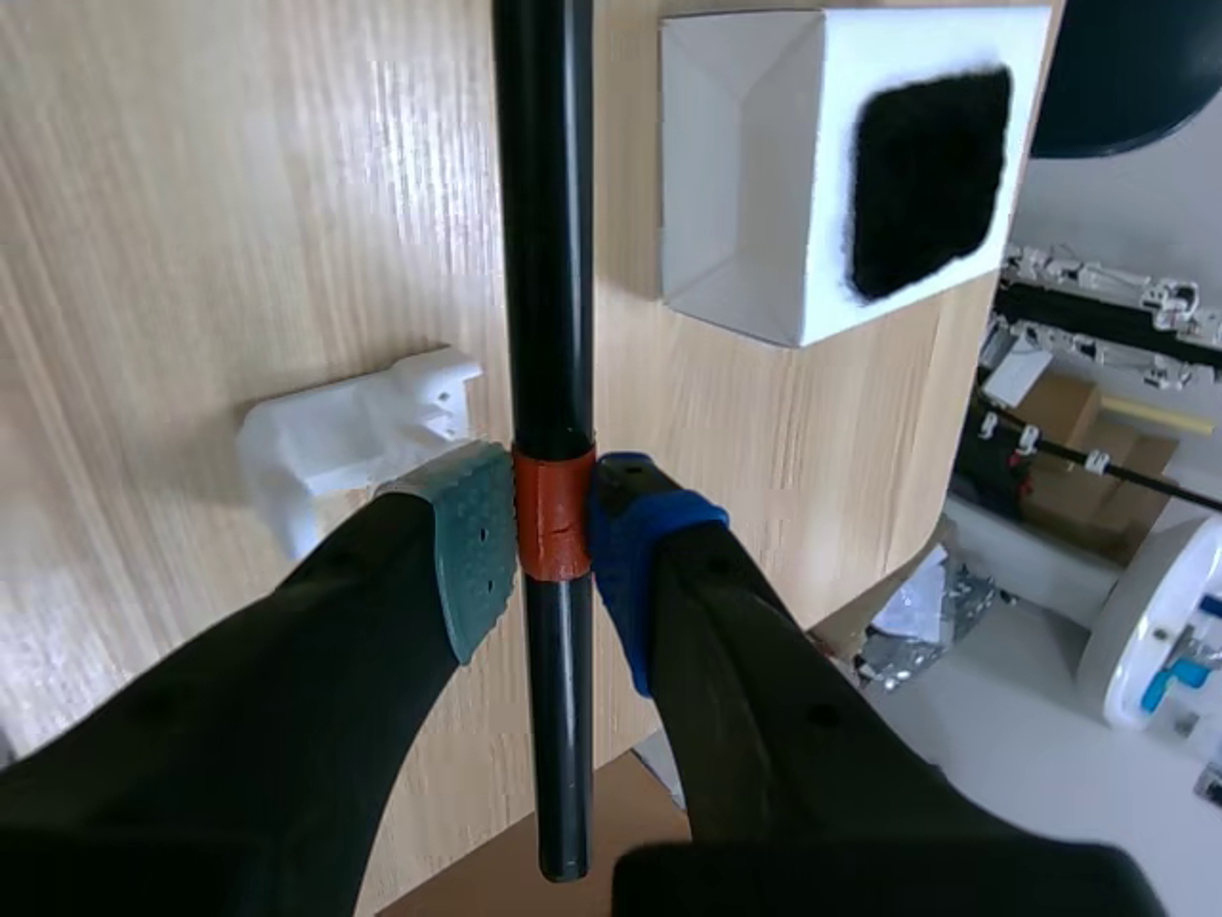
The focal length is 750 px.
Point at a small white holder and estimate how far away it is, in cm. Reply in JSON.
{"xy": [350, 434], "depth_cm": 24.5}
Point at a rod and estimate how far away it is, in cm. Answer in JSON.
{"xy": [541, 37], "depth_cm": 9.1}
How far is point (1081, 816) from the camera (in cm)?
189.8
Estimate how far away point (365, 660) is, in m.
0.078
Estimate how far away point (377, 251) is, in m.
0.247
